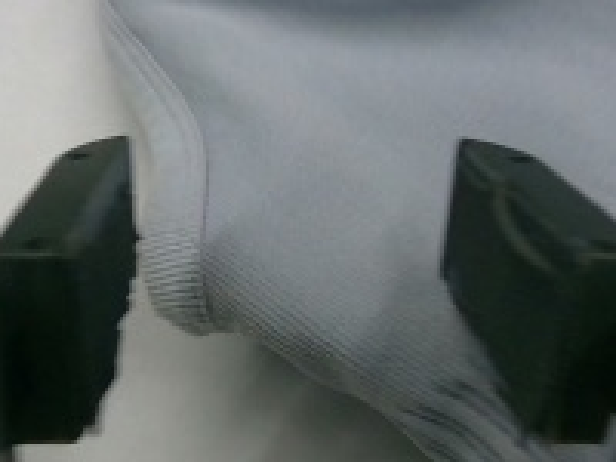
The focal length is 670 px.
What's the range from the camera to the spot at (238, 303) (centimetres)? 12.2 cm from the camera.
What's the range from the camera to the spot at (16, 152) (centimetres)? 18.3 cm from the camera.
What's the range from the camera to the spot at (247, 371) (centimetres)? 14.6 cm from the camera.
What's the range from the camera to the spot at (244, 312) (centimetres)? 12.2 cm from the camera.
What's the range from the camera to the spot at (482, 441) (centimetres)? 10.5 cm from the camera.
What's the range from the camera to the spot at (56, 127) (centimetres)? 18.6 cm from the camera.
